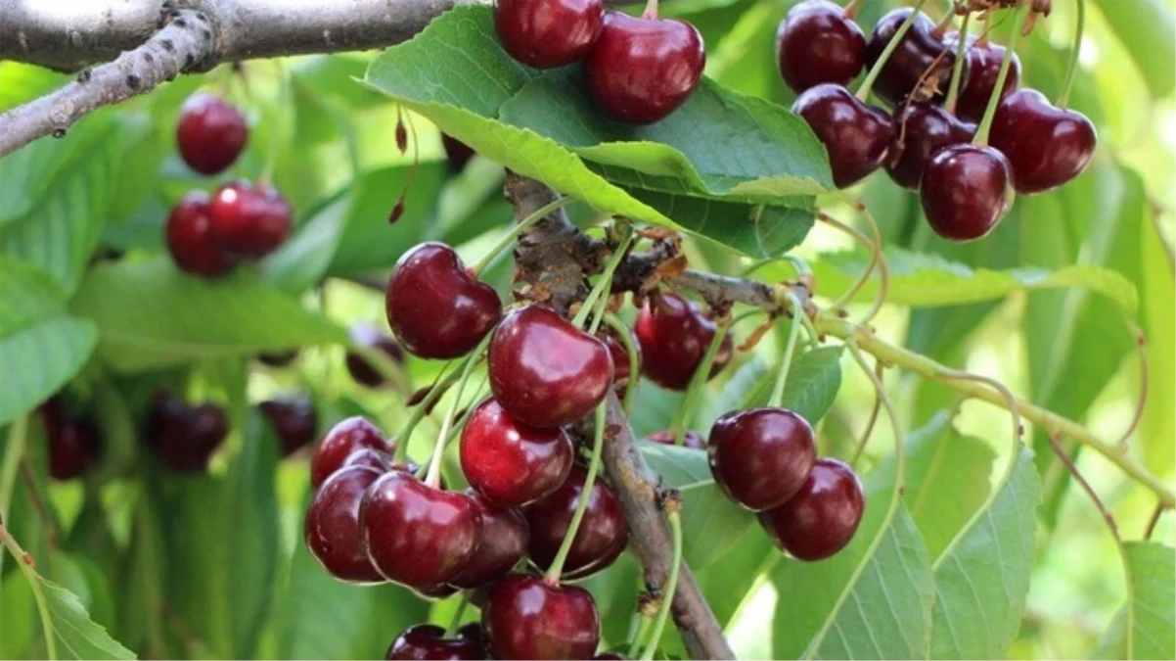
Input: Is the breadth of the cherry cluster near (228,205) smaller than 2 inches?
Output: yes
Input: I need the actual distance from the green leaf near (191,315) to the cherry stem near (583,496), not the on-screen one. Roughly is fine.
Output: 9 inches
Input: How much distance separates the camera from the green leaf near (191,315)? Roughly is fine.
Output: 24 inches
Input: I need the actual distance from the cherry cluster near (228,205) to the cherry near (547,368), not the on-screen one. Roughly is fine.
Output: 9 inches
Input: how wide the cherry near (547,368) is? Roughly is fine.
Output: 1 inch
Input: How far into the scene is the cherry cluster near (228,205), counting from the camera? Roughly is fine.
Output: 24 inches
Input: Looking at this photo, what's the depth of the cherry near (547,368)? Roughly is fine.
Output: 16 inches
